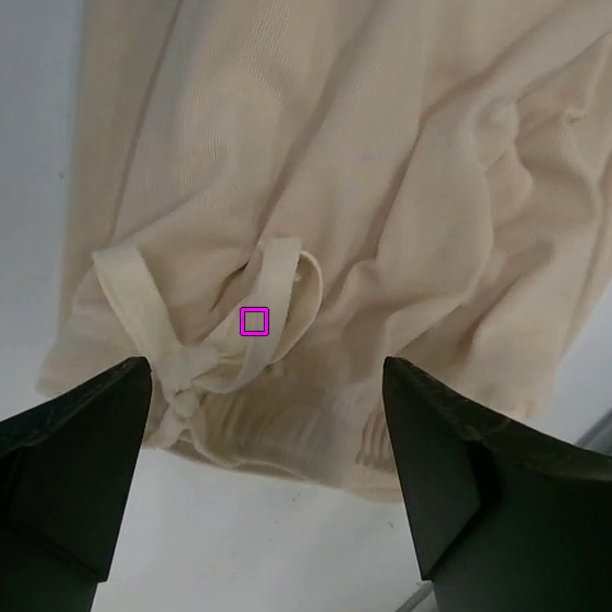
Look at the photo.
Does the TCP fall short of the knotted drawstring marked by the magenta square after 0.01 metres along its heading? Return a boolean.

True

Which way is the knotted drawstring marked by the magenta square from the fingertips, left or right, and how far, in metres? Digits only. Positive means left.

0.003

